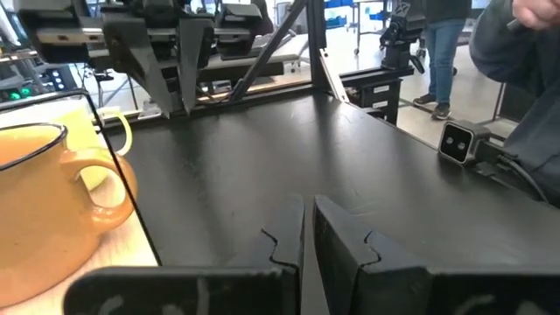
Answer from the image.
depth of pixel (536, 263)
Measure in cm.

22.4 cm

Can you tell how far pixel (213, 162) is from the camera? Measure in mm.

434 mm

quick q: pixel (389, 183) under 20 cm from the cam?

no

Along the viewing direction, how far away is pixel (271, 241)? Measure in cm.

6.8 cm

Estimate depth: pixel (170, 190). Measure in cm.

37.9 cm

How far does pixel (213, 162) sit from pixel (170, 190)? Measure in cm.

8.0 cm

